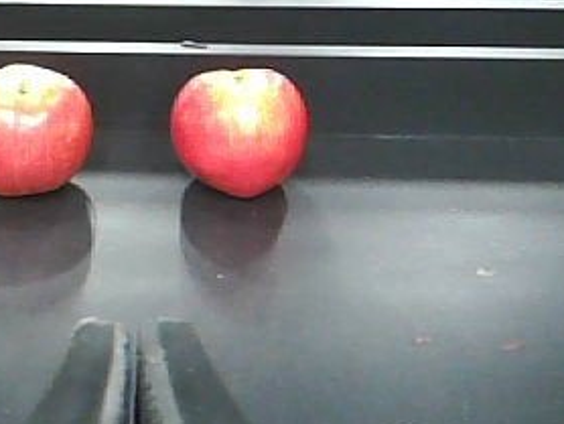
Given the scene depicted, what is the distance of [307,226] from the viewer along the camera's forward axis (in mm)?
710

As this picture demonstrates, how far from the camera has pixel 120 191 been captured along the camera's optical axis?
2.410 ft

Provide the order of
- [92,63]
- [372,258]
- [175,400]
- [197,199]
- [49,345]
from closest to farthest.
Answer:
[175,400], [49,345], [372,258], [197,199], [92,63]

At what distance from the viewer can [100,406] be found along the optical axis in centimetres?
9.4

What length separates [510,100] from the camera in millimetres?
849

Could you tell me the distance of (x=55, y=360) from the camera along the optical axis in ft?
1.821

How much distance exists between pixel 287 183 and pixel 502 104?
0.666 feet

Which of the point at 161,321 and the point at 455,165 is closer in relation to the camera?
the point at 161,321

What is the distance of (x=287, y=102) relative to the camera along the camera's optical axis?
0.714 metres

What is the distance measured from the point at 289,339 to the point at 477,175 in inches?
10.73

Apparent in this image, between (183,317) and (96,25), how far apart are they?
0.392 m

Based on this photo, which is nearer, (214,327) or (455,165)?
(214,327)

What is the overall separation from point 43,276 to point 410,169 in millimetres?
313

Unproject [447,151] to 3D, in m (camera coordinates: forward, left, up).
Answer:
(0.836, -0.131, 0.050)

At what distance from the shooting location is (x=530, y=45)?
3.095 ft

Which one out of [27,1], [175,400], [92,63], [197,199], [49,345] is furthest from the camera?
[27,1]

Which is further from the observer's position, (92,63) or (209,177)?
(92,63)

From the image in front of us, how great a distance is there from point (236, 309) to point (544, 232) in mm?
239

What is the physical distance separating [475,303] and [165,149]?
287 millimetres

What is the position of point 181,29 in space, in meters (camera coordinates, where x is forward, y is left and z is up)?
(0.906, 0.091, 0.166)

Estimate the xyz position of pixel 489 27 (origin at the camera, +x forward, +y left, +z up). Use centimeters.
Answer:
(93.2, -18.4, 16.6)

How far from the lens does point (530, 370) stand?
58.4 centimetres

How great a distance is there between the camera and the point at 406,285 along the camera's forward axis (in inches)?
25.70
